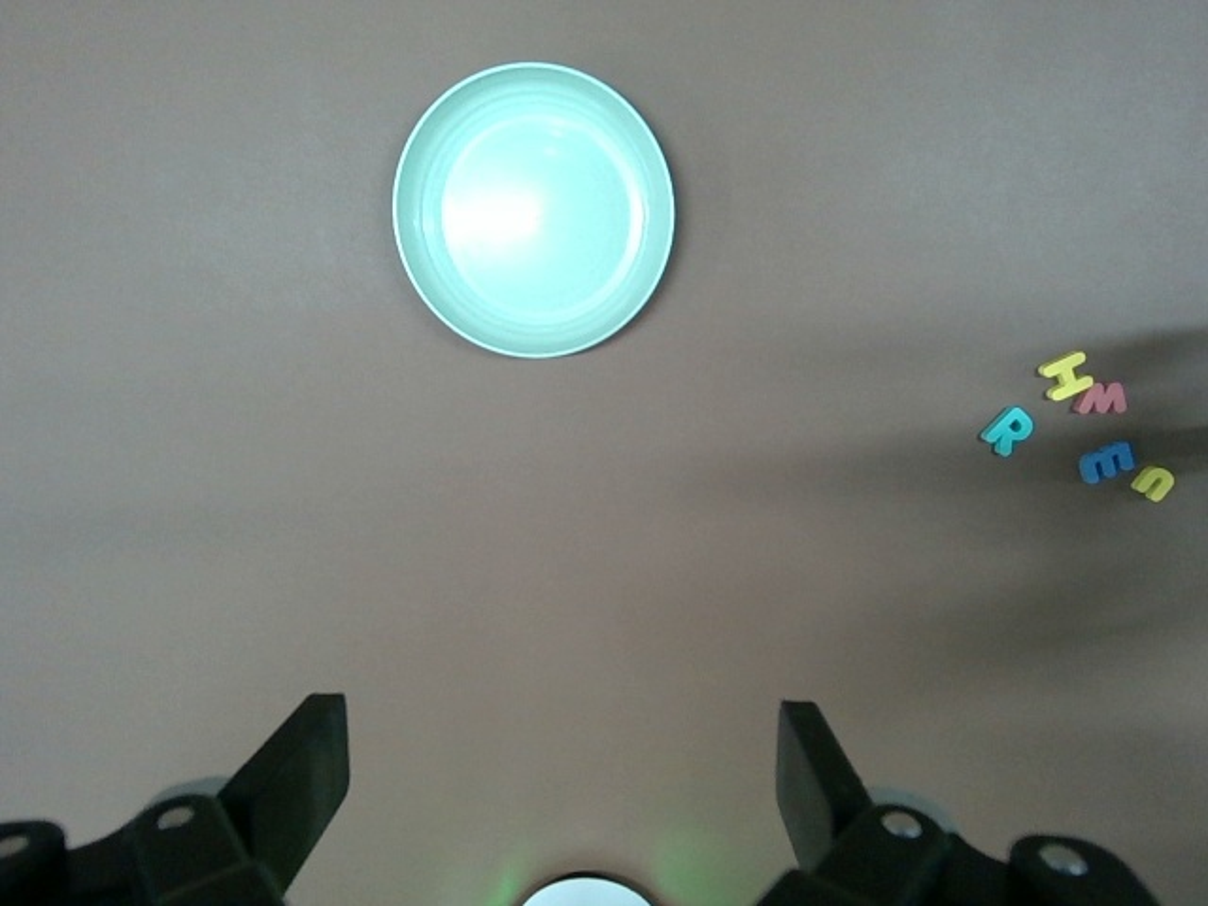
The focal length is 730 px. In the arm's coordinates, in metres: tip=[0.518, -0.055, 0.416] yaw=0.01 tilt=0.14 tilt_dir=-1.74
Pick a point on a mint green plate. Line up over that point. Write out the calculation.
Mint green plate: pixel (535, 202)
Where the gripper would land: (610, 420)
Error right in the image ≈ -0.051 m
Error up in the image ≈ 0.164 m
Image right, in the arm's axes = (cos(yaw), sin(yaw)) = (cos(0.01), sin(0.01)) = (1.000, 0.010)
Image up, in the arm's axes = (-sin(yaw), cos(yaw)) = (-0.010, 1.000)
Move = error right * image right + error up * image up = -0.051 * (1.000, 0.010) + 0.164 * (-0.010, 1.000) = (-0.053, 0.163) m
Goal = tip + move = (0.518, -0.055) + (-0.053, 0.163) = (0.465, 0.108) m
Distance to move = sqrt((-0.053)^2 + 0.163^2) = 0.171 m
Lined up before moving (within 0.02 m)? 0.171 >= 0.02, so no
